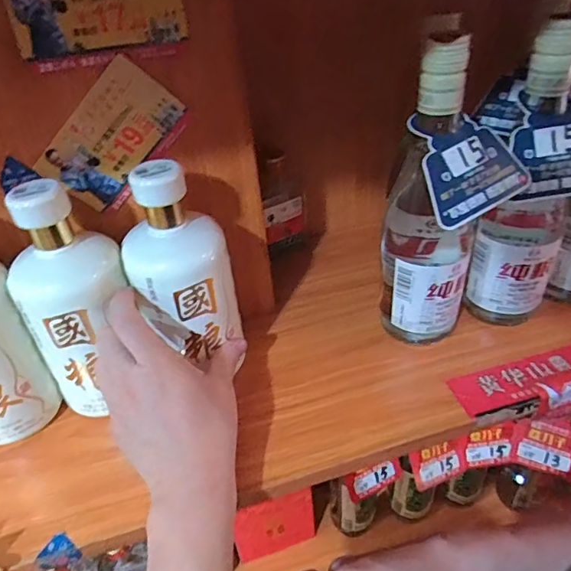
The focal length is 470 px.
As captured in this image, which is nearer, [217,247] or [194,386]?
[194,386]

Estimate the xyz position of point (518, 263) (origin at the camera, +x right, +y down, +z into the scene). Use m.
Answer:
(0.195, -0.019, 0.401)

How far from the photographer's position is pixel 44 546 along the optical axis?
0.329 m

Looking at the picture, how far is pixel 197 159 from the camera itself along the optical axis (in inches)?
14.85

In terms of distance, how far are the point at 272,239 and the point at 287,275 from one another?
0.145 feet

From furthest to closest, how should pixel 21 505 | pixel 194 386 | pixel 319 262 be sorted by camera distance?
pixel 319 262 > pixel 21 505 > pixel 194 386

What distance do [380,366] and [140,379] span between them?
0.214m

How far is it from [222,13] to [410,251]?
272 millimetres

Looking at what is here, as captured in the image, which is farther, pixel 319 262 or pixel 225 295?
pixel 319 262

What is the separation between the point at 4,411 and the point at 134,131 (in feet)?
0.784

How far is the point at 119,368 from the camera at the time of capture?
32.2 cm

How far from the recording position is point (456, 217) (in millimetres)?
330

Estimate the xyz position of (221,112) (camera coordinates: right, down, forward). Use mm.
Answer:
(-50, -135, 360)

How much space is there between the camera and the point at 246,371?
433 millimetres

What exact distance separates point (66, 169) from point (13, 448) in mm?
231

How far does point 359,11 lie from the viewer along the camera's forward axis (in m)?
0.424

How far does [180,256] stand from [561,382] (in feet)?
1.064

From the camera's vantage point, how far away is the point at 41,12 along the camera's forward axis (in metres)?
0.290

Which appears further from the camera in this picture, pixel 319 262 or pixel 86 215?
pixel 319 262

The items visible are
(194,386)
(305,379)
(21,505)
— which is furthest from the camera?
(305,379)

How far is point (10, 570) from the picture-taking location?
320 mm

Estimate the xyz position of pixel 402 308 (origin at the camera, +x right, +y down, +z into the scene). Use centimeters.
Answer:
(10.2, 2.0, 41.6)

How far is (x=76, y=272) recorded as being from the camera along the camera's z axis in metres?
0.337
